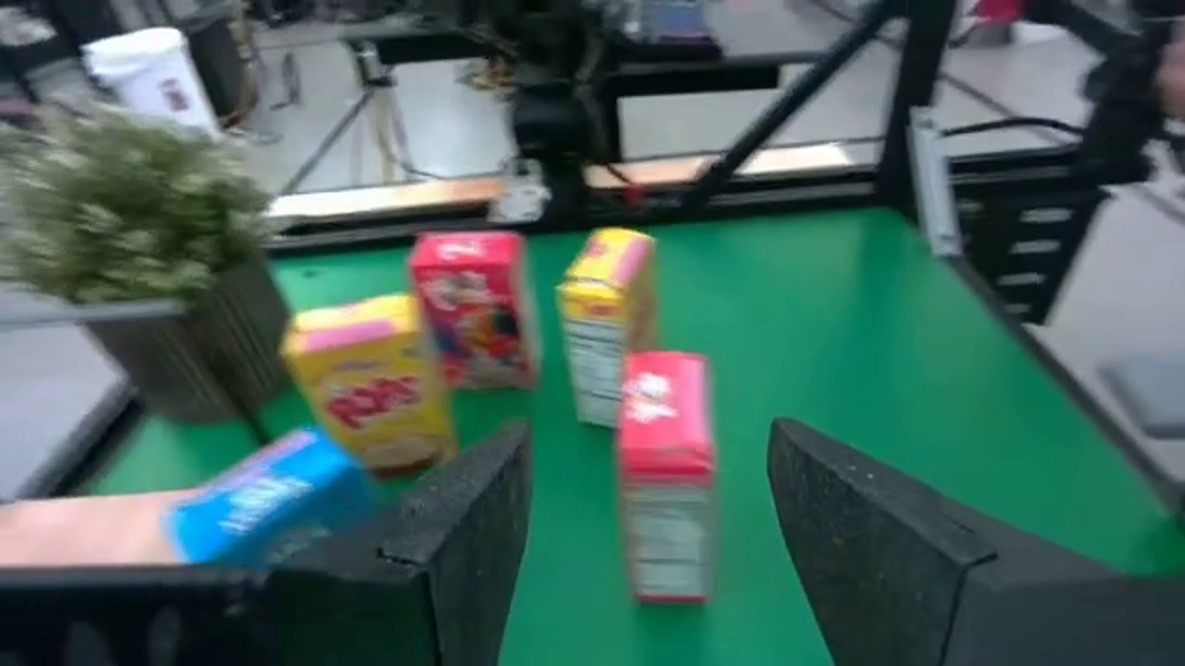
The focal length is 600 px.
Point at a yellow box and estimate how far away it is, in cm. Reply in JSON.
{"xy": [356, 350], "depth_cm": 34.9}
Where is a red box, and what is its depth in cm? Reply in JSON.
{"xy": [663, 428], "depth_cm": 26.8}
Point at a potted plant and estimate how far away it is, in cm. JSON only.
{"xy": [134, 234], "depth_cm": 38.0}
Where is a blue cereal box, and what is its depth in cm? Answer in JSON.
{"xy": [293, 493], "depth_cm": 25.9}
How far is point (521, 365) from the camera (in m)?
0.46
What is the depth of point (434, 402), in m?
0.39
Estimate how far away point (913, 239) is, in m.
0.60
